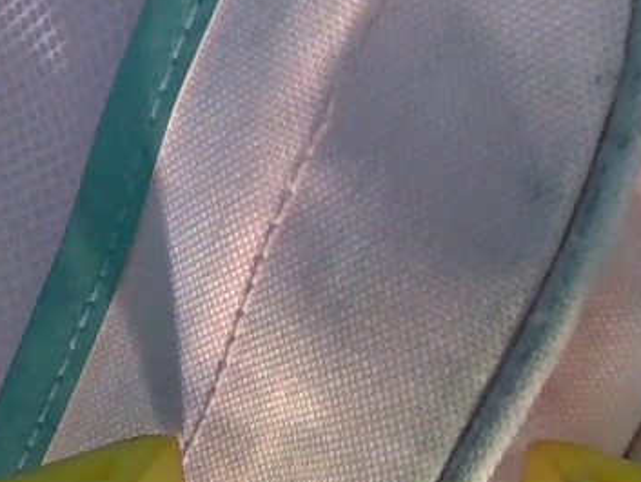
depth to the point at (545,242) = 0.082 meters.
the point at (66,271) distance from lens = 0.095 meters.
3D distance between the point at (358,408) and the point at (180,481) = 0.026 meters.
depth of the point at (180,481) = 0.094 meters.
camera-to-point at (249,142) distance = 0.093 meters.
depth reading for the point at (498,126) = 0.094 meters.
